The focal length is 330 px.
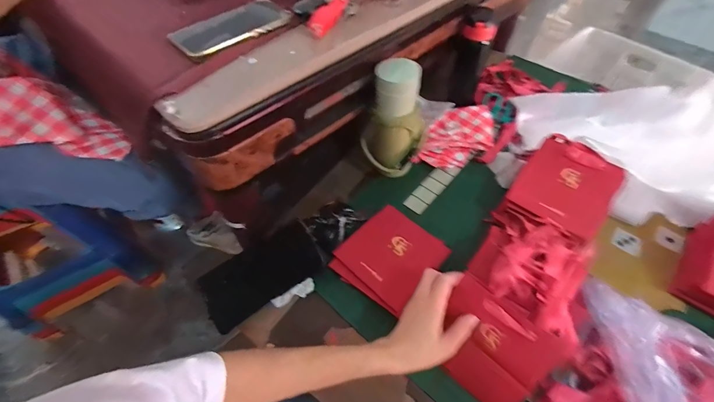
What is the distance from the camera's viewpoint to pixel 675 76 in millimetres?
1041

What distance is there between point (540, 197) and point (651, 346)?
254mm

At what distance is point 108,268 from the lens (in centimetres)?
91.6

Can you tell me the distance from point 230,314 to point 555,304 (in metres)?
0.577

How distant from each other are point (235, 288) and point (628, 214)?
766mm

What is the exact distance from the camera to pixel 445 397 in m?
0.519

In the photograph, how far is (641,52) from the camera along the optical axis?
1172 millimetres

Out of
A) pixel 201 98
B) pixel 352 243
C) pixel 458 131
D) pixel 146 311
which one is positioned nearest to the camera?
pixel 201 98

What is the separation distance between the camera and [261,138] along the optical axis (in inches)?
17.46

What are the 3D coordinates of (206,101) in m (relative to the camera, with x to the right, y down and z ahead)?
(-0.179, -0.119, 0.389)

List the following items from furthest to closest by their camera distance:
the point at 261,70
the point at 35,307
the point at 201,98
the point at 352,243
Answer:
the point at 35,307
the point at 352,243
the point at 261,70
the point at 201,98

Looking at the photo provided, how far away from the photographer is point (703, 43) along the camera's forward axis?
6.368 ft

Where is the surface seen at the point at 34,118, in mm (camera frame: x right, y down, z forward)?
(-581, -148, 589)

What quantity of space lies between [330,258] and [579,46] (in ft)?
4.458

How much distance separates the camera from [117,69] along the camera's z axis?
35.89 inches

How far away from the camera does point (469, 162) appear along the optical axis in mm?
702

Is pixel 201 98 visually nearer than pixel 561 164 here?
Yes

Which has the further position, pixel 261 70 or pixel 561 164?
pixel 561 164

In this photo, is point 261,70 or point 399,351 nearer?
point 399,351

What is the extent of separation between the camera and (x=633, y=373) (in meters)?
0.378

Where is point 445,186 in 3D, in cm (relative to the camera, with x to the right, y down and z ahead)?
(17.7, -2.9, 65.4)

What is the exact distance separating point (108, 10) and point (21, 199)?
0.425 m

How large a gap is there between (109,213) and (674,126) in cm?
135.2
